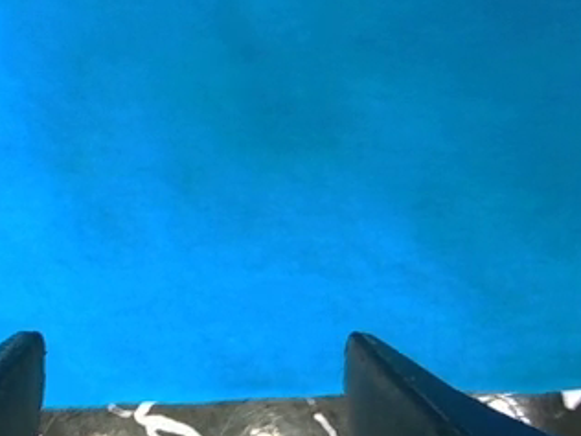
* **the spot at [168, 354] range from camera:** 205 mm.
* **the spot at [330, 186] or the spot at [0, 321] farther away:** The spot at [0, 321].
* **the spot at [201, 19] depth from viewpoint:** 161 mm.
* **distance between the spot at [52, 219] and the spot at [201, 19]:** 69 mm.
